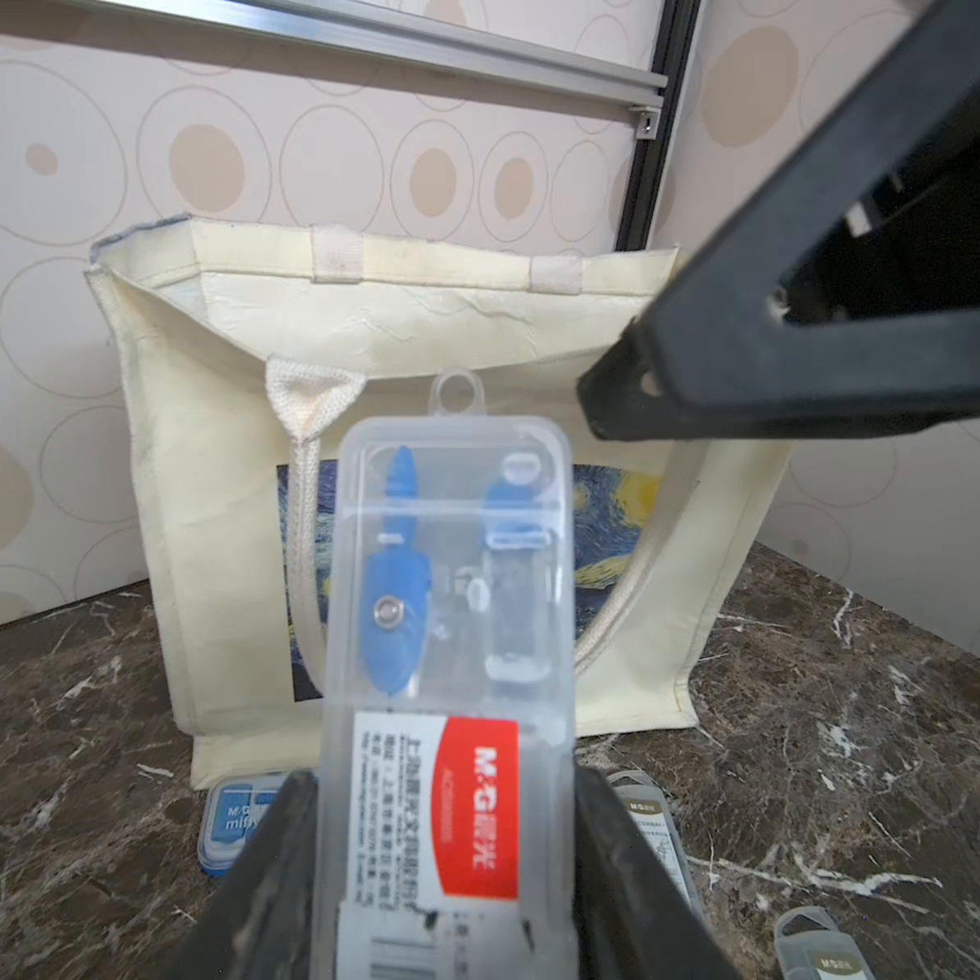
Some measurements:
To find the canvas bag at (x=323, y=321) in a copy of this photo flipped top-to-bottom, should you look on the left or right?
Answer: Left
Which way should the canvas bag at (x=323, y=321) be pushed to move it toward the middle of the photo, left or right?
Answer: Right
